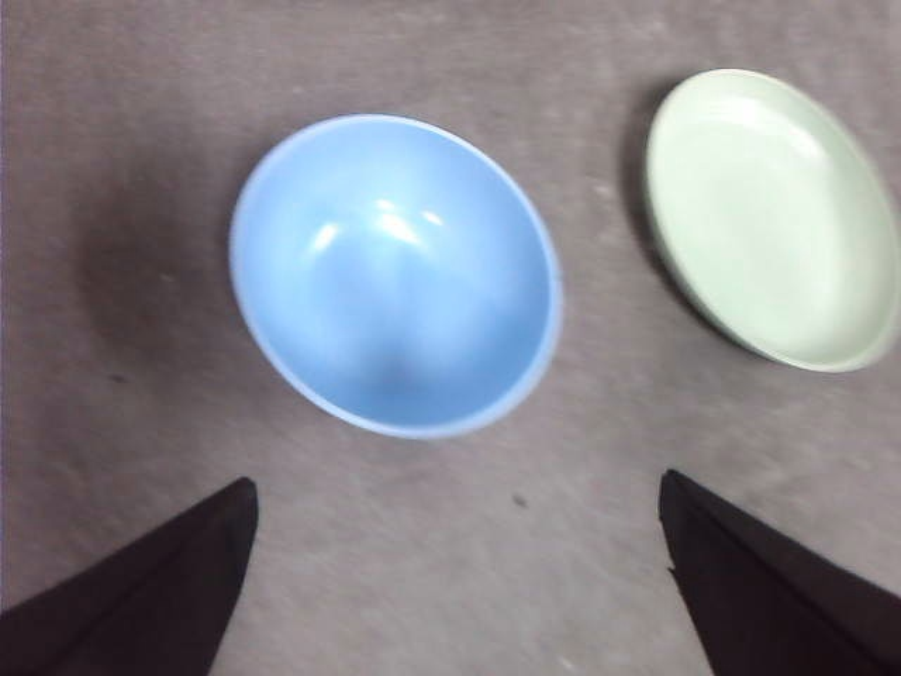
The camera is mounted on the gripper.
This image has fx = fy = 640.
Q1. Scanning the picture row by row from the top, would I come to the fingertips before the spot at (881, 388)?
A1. No

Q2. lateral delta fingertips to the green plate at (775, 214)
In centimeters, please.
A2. Right by 20.6 centimeters

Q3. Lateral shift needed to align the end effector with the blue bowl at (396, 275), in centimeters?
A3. Left by 3.2 centimeters

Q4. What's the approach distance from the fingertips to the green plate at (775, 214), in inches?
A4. 12.6 inches

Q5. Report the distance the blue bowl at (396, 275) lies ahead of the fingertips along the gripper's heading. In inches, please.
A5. 7.6 inches

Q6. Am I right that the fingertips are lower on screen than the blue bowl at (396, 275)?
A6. Yes

